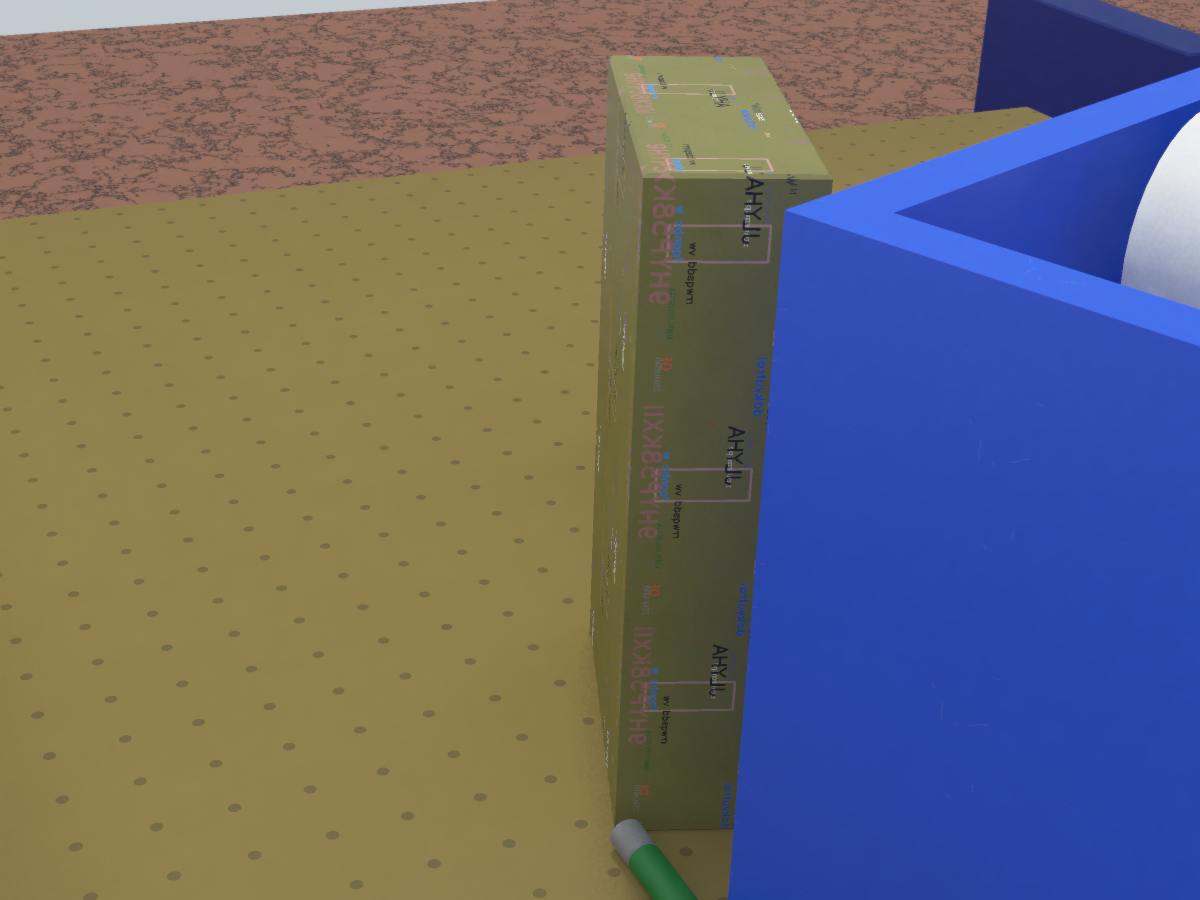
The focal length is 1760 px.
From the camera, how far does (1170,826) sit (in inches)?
11.65

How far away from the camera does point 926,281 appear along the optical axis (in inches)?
11.68

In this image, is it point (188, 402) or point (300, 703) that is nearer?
point (300, 703)

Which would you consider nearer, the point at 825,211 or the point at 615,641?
the point at 825,211

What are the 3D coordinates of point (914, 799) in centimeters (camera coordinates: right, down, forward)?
(6.0, 6.7, 33.6)

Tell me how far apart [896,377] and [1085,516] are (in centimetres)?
4.1

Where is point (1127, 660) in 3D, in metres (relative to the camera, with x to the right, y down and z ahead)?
(0.087, 0.035, 0.292)

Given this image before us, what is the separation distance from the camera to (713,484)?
0.38m

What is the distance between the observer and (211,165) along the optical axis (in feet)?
11.96

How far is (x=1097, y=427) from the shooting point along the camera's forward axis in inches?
11.09

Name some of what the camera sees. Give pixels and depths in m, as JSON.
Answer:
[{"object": "box", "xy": [685, 417], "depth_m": 0.374}]

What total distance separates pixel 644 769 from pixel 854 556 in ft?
0.36

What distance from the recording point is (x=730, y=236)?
0.36 meters

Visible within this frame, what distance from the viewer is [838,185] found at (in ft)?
2.85

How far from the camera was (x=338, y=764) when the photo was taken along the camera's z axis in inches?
17.51

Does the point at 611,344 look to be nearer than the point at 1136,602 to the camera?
No

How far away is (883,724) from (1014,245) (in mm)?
98

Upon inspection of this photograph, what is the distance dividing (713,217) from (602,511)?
0.402 ft
